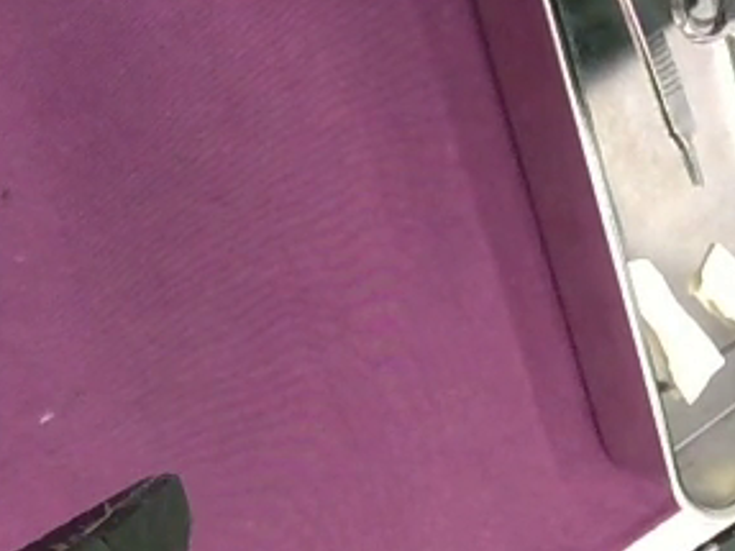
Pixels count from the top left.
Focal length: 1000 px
Q1. Could you estimate how far the spot at pixel (621, 42) is from the camera?
A1. About 34.9 cm.

Q2. distance camera the spot at pixel (259, 3)
A2. About 29.1 cm.

Q3. Along the viewing direction, how far away is the spot at pixel (206, 183)?
A3. About 28.9 cm.

Q4. How far does the spot at pixel (254, 485) lie from the point of view of this shot?
A4. About 30.4 cm.

Q5. Has the spot at pixel (411, 131) got more than 20 cm of space between it and the camera?
A5. Yes.

Q6. What depth does the camera see the spot at pixel (167, 352) at?
A6. About 28.8 cm.

Q7. Estimate the distance from the camera to the spot at pixel (431, 221).
A7. About 32.4 cm.

